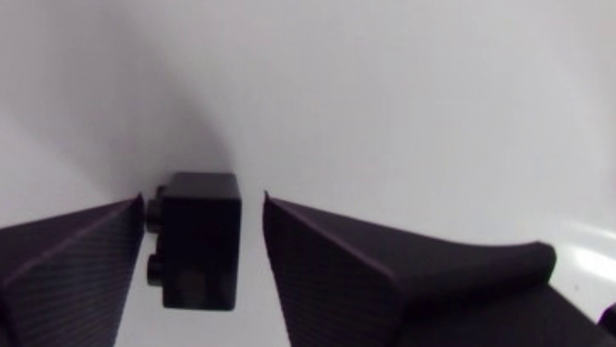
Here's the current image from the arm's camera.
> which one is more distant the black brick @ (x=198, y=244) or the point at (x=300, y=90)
The point at (x=300, y=90)
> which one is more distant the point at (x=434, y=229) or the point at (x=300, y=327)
The point at (x=434, y=229)
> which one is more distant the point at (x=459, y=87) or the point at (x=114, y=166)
The point at (x=459, y=87)
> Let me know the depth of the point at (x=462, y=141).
14.0 centimeters
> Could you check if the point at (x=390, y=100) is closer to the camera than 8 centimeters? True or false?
False
